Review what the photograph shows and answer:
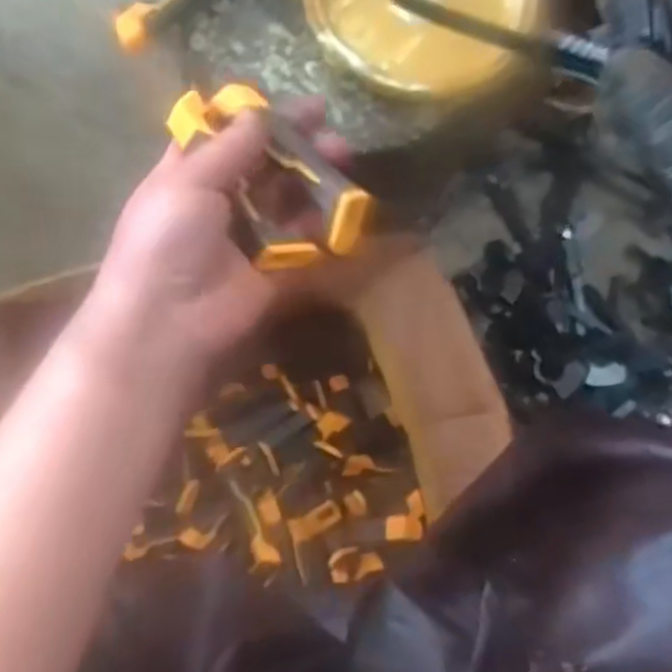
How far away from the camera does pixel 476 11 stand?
451 mm

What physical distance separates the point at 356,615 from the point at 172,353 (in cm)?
26.9

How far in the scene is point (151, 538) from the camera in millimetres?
622

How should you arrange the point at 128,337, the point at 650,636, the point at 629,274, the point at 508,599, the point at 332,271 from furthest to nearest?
the point at 629,274 > the point at 332,271 > the point at 508,599 > the point at 650,636 > the point at 128,337

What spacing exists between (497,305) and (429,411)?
0.17m

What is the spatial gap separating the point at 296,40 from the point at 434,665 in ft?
1.29

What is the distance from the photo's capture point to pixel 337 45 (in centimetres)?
41.4

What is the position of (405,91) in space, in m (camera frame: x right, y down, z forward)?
(0.038, -0.134, 0.411)

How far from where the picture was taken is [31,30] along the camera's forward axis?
0.78 m

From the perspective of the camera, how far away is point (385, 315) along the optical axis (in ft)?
1.99

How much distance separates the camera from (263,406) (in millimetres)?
668

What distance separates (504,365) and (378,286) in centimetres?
16.6

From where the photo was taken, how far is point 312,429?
2.162 ft

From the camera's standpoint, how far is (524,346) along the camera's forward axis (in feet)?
2.28

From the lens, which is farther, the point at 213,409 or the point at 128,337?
the point at 213,409

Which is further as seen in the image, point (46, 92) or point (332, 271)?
point (46, 92)

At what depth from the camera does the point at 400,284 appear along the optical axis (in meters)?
0.57

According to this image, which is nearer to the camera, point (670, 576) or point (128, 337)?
point (128, 337)

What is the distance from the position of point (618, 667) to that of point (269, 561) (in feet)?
0.94

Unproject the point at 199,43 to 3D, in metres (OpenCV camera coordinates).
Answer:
(-0.079, -0.168, 0.430)

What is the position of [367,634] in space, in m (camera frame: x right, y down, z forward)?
(0.020, 0.193, 0.498)

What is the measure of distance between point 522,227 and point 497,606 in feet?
1.32

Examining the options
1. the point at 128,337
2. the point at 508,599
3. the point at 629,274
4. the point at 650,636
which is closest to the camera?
the point at 128,337
